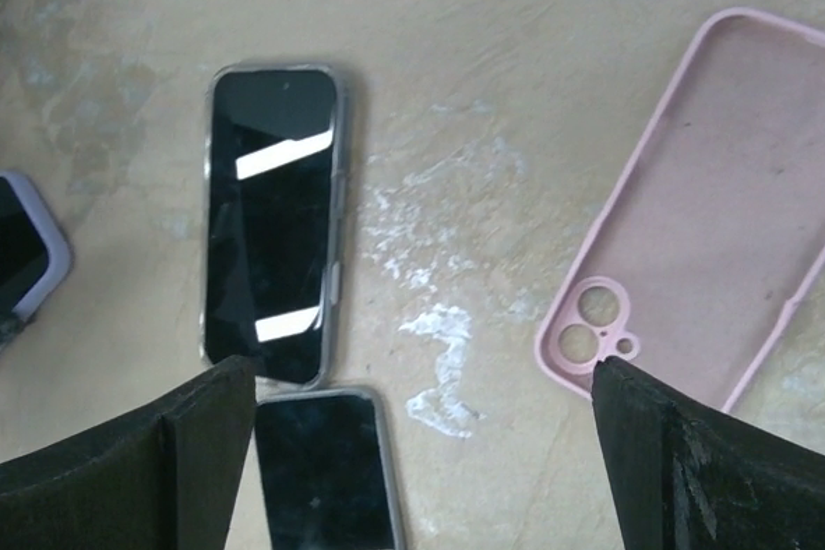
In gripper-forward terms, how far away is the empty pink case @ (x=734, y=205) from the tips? About 8.8 cm.
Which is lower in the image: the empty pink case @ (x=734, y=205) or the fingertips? The fingertips.
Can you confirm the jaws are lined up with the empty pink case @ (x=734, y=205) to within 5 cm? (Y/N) N.
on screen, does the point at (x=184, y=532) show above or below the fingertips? Below.
